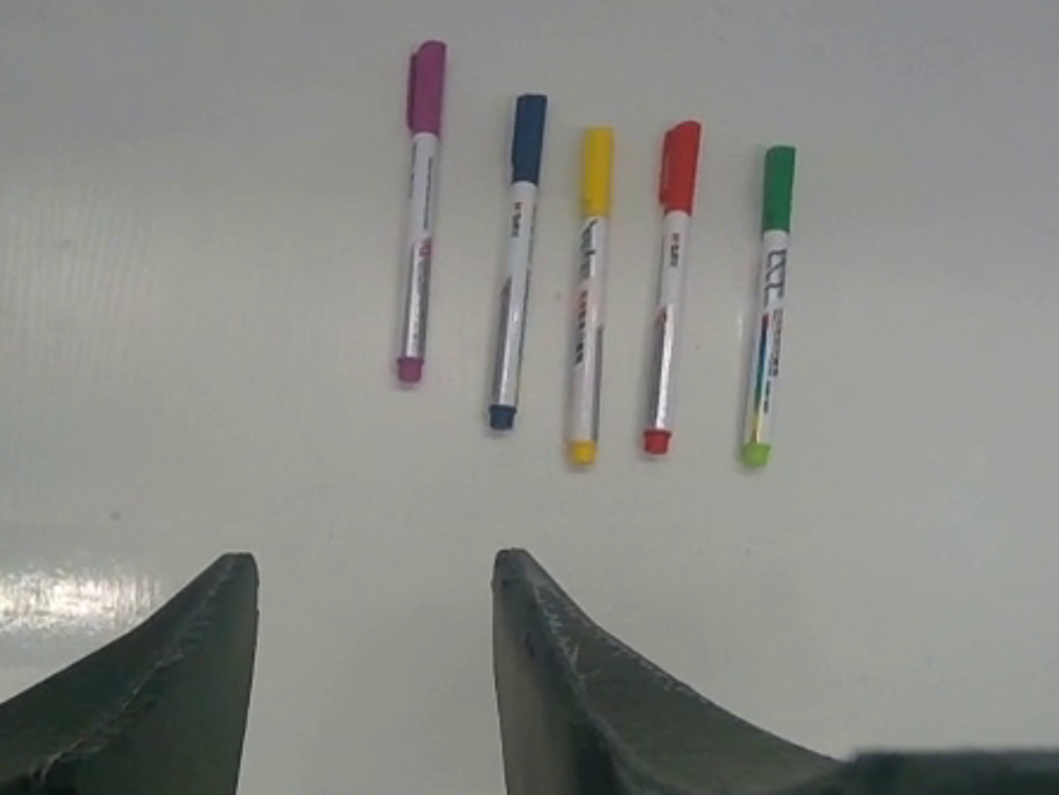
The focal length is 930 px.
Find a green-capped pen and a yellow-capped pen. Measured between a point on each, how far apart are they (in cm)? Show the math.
Green-capped pen: at (781, 158), depth ≈ 39.6 cm
Yellow-capped pen: at (596, 139), depth ≈ 37.8 cm
Gap across the image ≈ 8.3 cm
Depth gap = 39.6 − 37.8 = 1.8 cm
Straight-line distance = √(gap across the image² + depth gap²) = √(8.3² + 1.8²) = 8.5 cm
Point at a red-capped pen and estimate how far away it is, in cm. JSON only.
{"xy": [681, 146], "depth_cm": 38.6}
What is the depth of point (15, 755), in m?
0.072
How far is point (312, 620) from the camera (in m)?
0.328
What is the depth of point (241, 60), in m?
0.368
